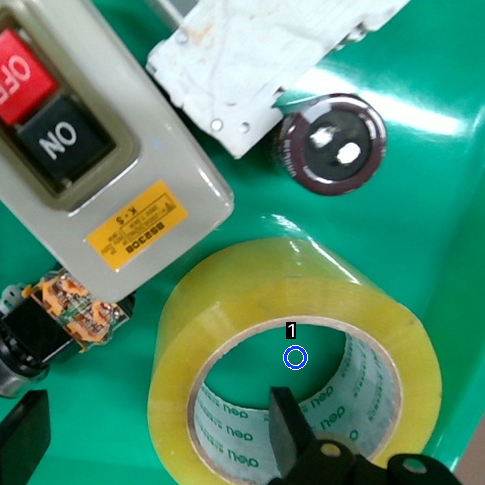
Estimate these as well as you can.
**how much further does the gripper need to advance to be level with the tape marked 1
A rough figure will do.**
Roughly 3 centimeters.

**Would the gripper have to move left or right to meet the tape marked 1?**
Right.

